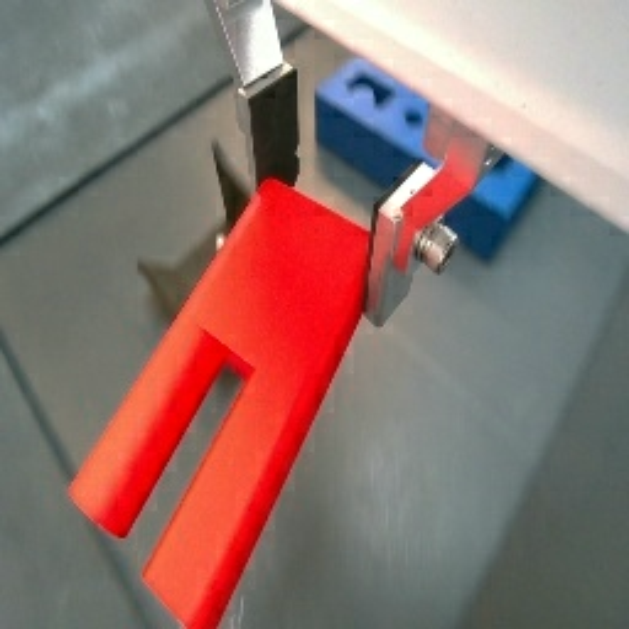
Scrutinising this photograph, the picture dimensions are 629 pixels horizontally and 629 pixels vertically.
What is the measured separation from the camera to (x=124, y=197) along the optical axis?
17.25 inches

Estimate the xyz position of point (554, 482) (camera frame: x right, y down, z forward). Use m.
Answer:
(0.168, 0.086, 0.259)

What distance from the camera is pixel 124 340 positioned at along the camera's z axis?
35.1 centimetres

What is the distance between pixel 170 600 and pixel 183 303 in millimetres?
254

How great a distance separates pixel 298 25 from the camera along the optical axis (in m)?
0.587

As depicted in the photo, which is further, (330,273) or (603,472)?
(603,472)

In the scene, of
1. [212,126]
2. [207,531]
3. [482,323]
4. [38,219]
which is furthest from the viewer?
[212,126]

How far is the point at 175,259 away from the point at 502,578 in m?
0.343

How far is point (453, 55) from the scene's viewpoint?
69 mm

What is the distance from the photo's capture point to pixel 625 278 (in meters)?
0.354

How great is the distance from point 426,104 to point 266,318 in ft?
1.179

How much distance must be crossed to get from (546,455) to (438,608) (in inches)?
4.55

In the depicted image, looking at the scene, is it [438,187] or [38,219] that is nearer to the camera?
[438,187]

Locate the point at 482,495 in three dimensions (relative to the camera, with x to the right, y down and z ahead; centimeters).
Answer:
(12.7, 9.8, 27.5)

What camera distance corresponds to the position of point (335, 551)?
0.263 metres

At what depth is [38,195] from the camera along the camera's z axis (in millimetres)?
426

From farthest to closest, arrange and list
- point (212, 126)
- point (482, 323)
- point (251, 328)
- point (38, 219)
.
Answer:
point (212, 126) → point (38, 219) → point (482, 323) → point (251, 328)

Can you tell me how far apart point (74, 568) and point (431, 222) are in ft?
0.882

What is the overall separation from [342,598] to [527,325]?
0.765 feet

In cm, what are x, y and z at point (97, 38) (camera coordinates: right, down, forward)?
(-25.2, -24.9, 45.6)

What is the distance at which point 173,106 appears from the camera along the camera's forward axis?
1.623ft

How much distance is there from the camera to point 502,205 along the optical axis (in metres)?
0.335
